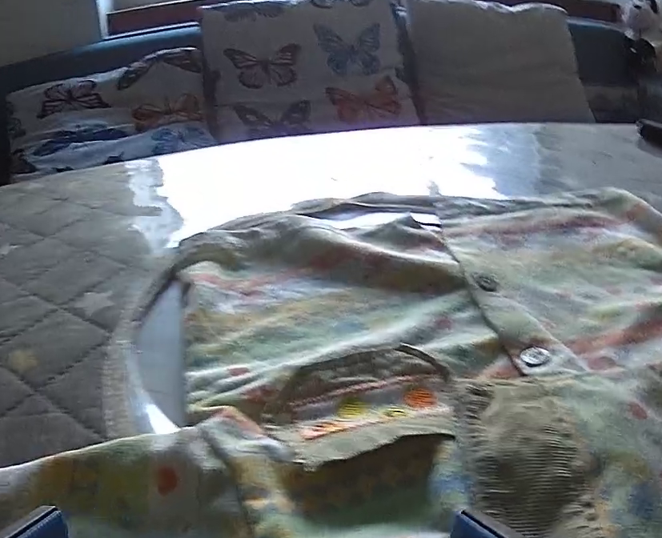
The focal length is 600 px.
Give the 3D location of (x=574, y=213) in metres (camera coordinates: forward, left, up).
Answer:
(0.397, -0.172, 0.044)

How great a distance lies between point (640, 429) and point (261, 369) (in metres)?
0.16

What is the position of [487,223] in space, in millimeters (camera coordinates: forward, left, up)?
(388, -105, 32)

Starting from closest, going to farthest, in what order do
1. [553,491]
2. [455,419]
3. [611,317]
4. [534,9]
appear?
1. [553,491]
2. [455,419]
3. [611,317]
4. [534,9]

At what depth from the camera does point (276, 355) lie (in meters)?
0.27

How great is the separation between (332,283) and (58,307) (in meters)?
0.16

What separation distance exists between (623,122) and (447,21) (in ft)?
2.48

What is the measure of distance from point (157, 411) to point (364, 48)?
1.68 m

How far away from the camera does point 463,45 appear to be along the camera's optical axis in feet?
5.88

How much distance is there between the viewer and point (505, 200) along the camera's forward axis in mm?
426

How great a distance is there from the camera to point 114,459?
7.51 inches

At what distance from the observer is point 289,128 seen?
171.3cm

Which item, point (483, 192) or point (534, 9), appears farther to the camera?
point (534, 9)

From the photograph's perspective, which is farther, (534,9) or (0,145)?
(534,9)

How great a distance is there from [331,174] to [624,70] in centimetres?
197.4

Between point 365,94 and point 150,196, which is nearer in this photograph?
point 150,196

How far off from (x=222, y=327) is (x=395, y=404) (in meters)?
0.10

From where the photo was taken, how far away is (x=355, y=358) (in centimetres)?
25.7

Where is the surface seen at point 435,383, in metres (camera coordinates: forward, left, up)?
(0.247, -0.045, -0.048)

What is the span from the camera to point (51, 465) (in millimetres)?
189

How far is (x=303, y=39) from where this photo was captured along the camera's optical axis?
1694 millimetres

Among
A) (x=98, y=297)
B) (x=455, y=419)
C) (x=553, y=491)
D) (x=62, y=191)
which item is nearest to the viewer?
(x=553, y=491)

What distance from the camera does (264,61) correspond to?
5.552 ft
